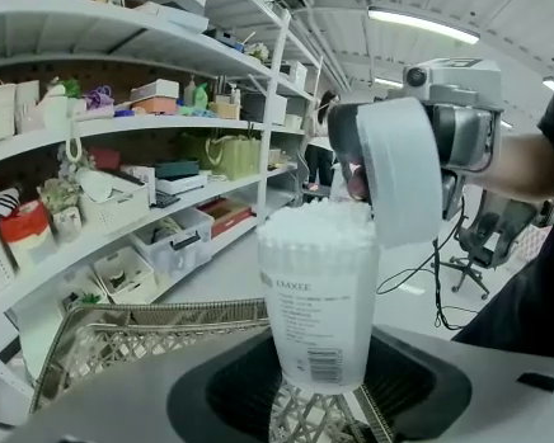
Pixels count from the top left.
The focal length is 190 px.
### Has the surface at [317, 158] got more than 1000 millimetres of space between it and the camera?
yep

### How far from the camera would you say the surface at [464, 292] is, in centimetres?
It's roughly 120.2 centimetres from the lens.

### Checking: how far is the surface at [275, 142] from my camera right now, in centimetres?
It's roughly 249.5 centimetres from the lens.

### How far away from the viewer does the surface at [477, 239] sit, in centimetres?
The surface at [477, 239] sits about 108.0 centimetres away.

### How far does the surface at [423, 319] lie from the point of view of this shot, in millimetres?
That's 1056 millimetres.

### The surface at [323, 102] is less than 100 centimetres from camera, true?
nope

